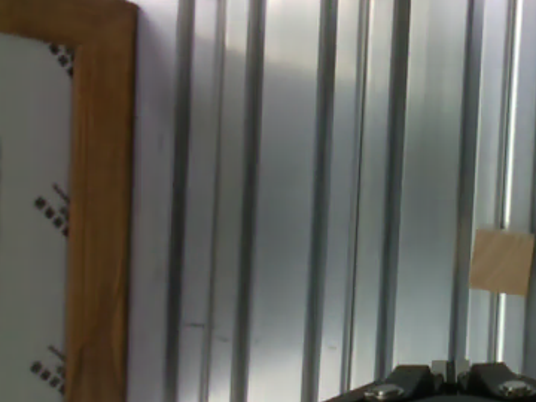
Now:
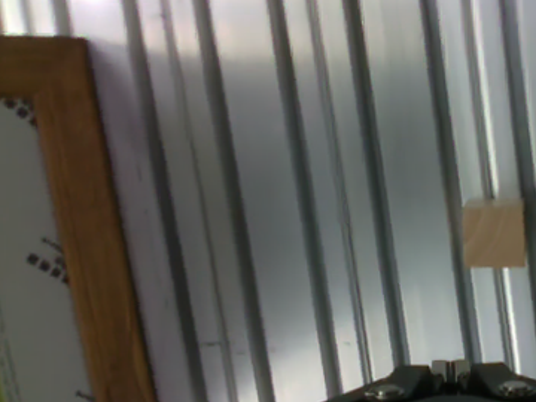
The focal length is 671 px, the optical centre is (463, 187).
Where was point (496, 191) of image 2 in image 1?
[507, 223]
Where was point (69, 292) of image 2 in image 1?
[66, 245]
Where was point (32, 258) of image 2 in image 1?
[39, 202]
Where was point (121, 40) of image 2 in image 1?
[172, 13]
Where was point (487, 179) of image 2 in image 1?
[500, 211]
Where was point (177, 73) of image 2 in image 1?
[220, 55]
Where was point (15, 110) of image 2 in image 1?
[57, 57]
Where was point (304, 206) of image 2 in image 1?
[316, 203]
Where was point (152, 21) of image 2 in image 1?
[206, 1]
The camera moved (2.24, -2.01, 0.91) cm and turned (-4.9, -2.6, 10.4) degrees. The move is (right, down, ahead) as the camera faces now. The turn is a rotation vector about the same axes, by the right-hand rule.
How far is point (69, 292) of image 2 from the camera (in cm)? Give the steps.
Same point in image 1: (66, 245)
Lens distortion: small
With the camera's turn undone = (66, 245) rotated by (4.9, 2.6, -10.4) degrees = (120, 253)
Parallax in x = 120 - 69 = 51 px
Pixels from centre = 120 - 463 = -343 px
Depth = (focal length * move right - pixels from centre * move ahead) / parallax = (671 * 2.24 - (-343) * 0.91) / 51 = (1503.04 - (-312.13)) / 51 = 1815.17 / 51 = 35.6 cm
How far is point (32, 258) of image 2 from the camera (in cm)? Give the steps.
Same point in image 1: (39, 202)
Lens distortion: small
With the camera's turn undone = (39, 202) rotated by (4.9, 2.6, -10.4) degrees = (86, 217)
Parallax in x = 86 - 32 = 54 px
Pixels from centre = 86 - 463 = -377 px
Depth = (focal length * move right - pixels from centre * move ahead) / parallax = (671 * 2.24 - (-377) * 0.91) / 54 = (1503.04 - (-343.07)) / 54 = 1846.11 / 54 = 34.2 cm
